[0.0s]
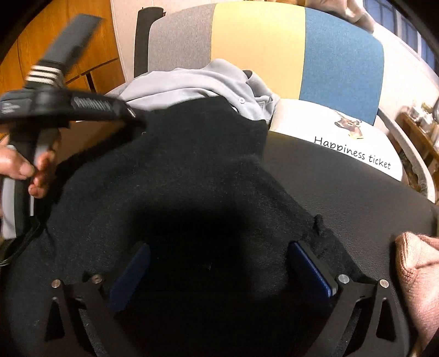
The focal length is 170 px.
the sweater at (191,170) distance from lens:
0.16 m
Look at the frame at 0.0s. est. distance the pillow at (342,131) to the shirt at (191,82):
0.50 m
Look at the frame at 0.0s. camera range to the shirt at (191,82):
0.48 m
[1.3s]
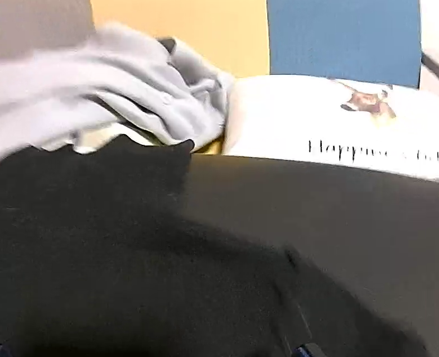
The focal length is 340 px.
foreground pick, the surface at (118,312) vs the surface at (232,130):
the surface at (118,312)
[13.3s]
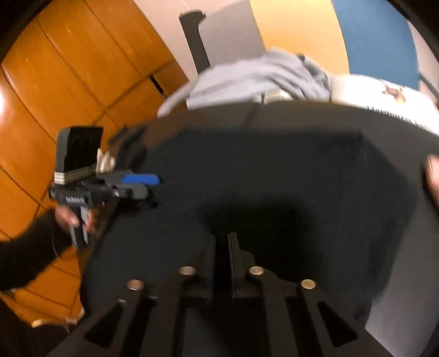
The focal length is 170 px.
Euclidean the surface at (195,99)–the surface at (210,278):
0.77 m
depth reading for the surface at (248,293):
0.07 m
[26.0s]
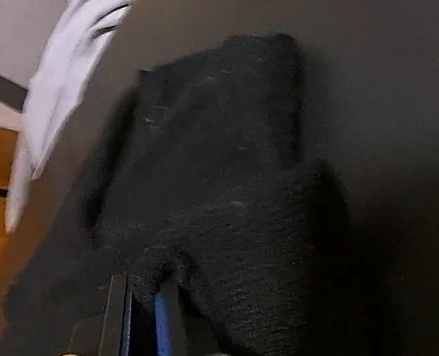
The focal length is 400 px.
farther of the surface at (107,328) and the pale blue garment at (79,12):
the pale blue garment at (79,12)
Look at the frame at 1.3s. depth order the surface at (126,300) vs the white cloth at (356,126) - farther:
the white cloth at (356,126)
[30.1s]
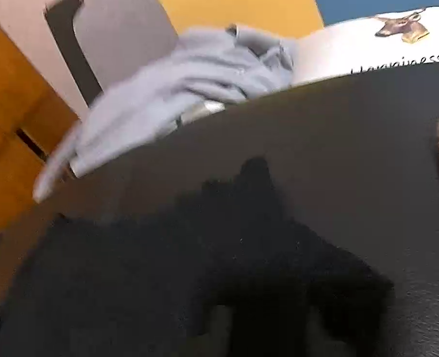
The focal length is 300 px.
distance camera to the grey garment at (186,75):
0.66 m
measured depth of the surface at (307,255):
0.16 m
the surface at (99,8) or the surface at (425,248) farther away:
the surface at (99,8)
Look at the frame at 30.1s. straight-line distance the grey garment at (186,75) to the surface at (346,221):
0.58 m
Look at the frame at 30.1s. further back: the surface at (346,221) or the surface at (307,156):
the surface at (307,156)
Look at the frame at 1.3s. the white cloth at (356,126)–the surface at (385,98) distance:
0.12 m
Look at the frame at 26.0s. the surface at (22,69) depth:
1.00 m
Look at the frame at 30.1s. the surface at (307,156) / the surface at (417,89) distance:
0.12 m
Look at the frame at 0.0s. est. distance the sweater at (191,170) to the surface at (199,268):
0.09 m
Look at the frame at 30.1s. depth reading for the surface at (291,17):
0.69 m
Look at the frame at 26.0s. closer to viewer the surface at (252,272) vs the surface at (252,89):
the surface at (252,272)
